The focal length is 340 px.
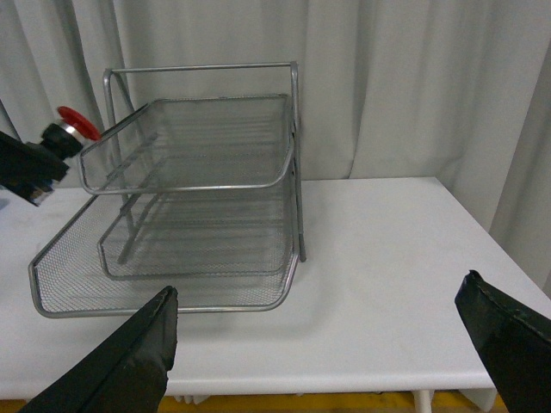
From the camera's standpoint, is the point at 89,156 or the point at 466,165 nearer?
the point at 89,156

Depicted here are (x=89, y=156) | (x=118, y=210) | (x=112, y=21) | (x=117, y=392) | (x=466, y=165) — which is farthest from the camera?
(x=466, y=165)

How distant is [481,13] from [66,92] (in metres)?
0.730

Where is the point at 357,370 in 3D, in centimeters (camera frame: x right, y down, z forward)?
(8.6, 16.9, 36.0)

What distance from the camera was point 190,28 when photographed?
57.5 cm

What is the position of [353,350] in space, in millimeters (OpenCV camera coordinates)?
(86, 156, 380)

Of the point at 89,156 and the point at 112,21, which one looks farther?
the point at 112,21

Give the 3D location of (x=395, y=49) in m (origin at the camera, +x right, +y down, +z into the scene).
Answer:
(0.207, -0.279, 0.588)

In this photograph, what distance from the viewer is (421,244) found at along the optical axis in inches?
21.17

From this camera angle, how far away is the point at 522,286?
45.4 cm

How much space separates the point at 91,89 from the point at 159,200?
237 mm

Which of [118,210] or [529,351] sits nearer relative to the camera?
[529,351]

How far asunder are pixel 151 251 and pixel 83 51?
0.375m

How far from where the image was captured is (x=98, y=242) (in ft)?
1.415

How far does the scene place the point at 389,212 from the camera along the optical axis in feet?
2.031

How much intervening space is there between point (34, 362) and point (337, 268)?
1.274ft

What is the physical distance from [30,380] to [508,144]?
78.4cm

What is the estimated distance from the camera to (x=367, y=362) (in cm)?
36.7

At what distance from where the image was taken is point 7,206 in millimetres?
685

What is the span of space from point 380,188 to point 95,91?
1.869 feet

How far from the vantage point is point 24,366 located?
37.9 cm

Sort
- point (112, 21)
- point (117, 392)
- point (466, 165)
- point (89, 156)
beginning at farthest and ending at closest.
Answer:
point (466, 165), point (112, 21), point (89, 156), point (117, 392)

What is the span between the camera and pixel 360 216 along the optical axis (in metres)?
0.611
